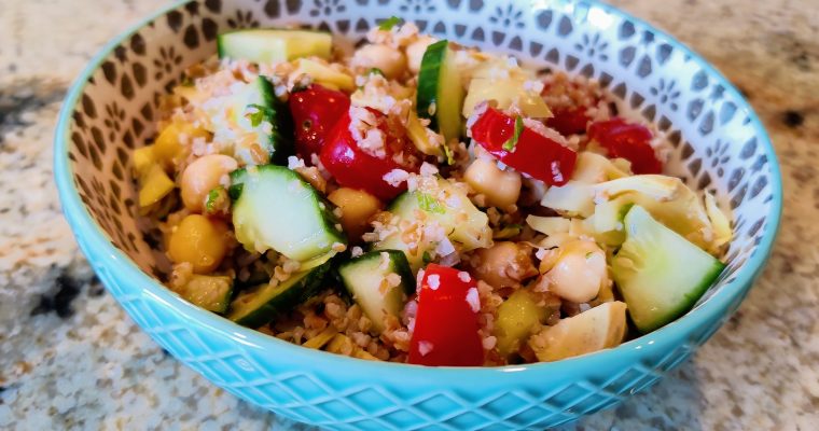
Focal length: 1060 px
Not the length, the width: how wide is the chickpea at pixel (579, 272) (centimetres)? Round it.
roughly 1 cm
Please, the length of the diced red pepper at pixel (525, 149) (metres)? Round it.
roughly 0.02 m
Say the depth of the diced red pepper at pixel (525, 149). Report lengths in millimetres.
roughly 219 mm
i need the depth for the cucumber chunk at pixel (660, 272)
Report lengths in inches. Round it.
roughly 8 in
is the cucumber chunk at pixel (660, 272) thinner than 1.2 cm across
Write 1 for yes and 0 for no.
0
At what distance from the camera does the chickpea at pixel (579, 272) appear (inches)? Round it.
roughly 8 in
